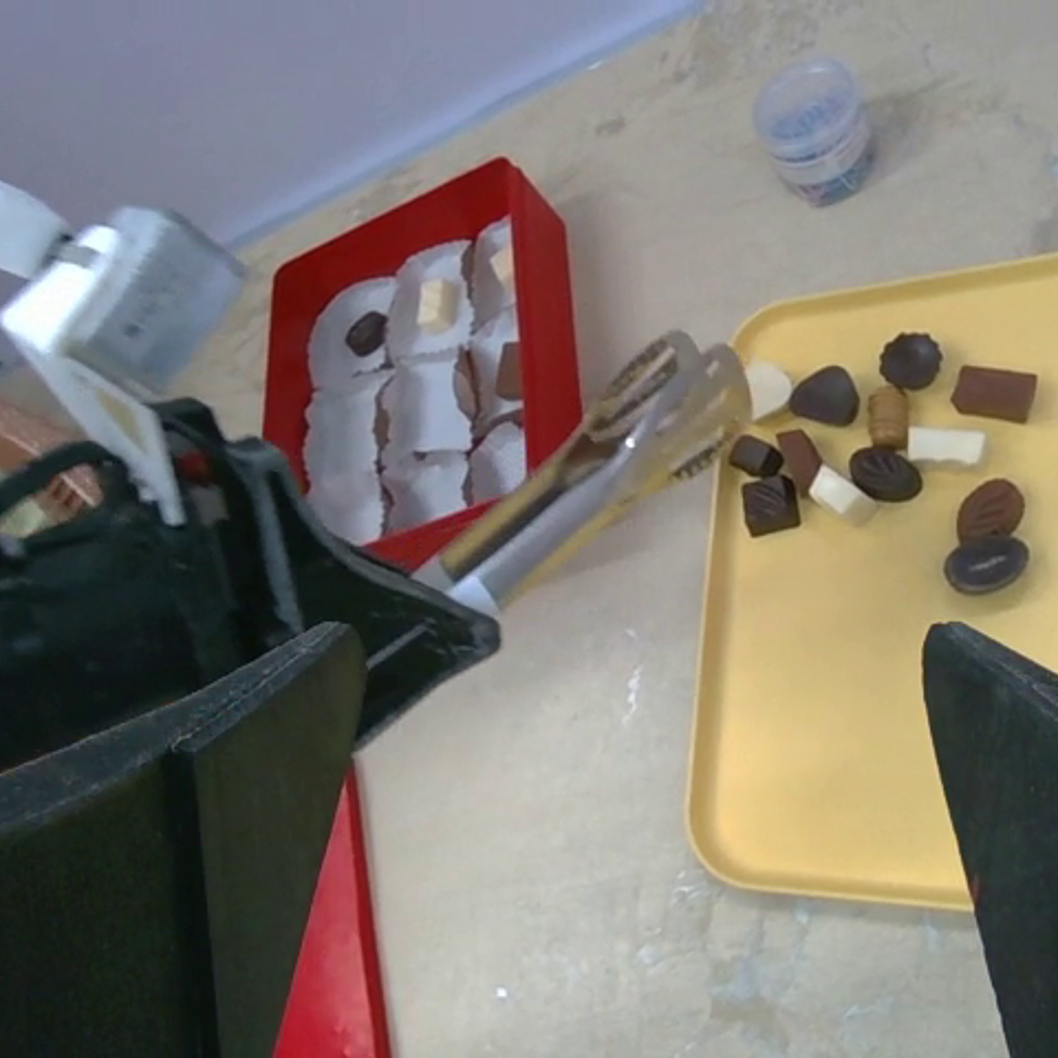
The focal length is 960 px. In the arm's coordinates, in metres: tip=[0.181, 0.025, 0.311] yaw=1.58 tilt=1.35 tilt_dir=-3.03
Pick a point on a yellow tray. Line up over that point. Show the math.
Yellow tray: pixel (816, 814)
Spot straight below the gripper: (960, 854)
Error right in the picture ≈ -0.060 m
Error up in the picture ≈ 0.021 m
Picture right, in the arm's axes = (cos(yaw), sin(yaw)) = (cos(1.58), sin(1.58)) = (-0.009, 1.000)
Picture up, in the arm's axes = (-sin(yaw), cos(yaw)) = (-1.000, -0.009)
Move = error right * picture right + error up * picture up = -0.060 * (-0.009, 1.000) + 0.021 * (-1.000, -0.009) = (-0.020, -0.060) m
Goal = tip + move = (0.181, 0.025) + (-0.020, -0.060) = (0.161, -0.035) m
Distance to move = sqrt((-0.020)^2 + (-0.060)^2) = 0.063 m
Already lined up (within 0.02 m)? 0.063 >= 0.02, so no
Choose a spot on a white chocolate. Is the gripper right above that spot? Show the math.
White chocolate: pixel (933, 446)
Spot straight below the gripper: (960, 854)
Error right in the picture ≈ 0.016 m (as if seen from straight overhead; perspective puts the point's pixel left of the landing spot)
Error up in the picture ≈ 0.180 m
Picture right, in the arm's axes = (cos(yaw), sin(yaw)) = (cos(1.58), sin(1.58)) = (-0.009, 1.000)
Picture up, in the arm's axes = (-sin(yaw), cos(yaw)) = (-1.000, -0.009)
Move = error right * picture right + error up * picture up = 0.016 * (-0.009, 1.000) + 0.180 * (-1.000, -0.009) = (-0.180, 0.014) m
Goal = tip + move = (0.181, 0.025) + (-0.180, 0.014) = (0.001, 0.039) m
Distance to move = sqrt((-0.180)^2 + 0.014^2) = 0.181 m
Lined up (within 0.02 m)? 0.181 >= 0.02, so no
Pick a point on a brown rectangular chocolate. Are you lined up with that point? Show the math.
Brown rectangular chocolate: pixel (992, 395)
Spot straight below the gripper: (960, 854)
Error right in the picture ≈ 0.046 m
Error up in the picture ≈ 0.202 m
Picture right, in the arm's axes = (cos(yaw), sin(yaw)) = (cos(1.58), sin(1.58)) = (-0.009, 1.000)
Picture up, in the arm's axes = (-sin(yaw), cos(yaw)) = (-1.000, -0.009)
Move = error right * picture right + error up * picture up = 0.046 * (-0.009, 1.000) + 0.202 * (-1.000, -0.009) = (-0.202, 0.044) m
Goal = tip + move = (0.181, 0.025) + (-0.202, 0.044) = (-0.021, 0.069) m
Distance to move = sqrt((-0.202)^2 + 0.044^2) = 0.207 m
Lined up (within 0.02 m)? 0.207 >= 0.02, so no
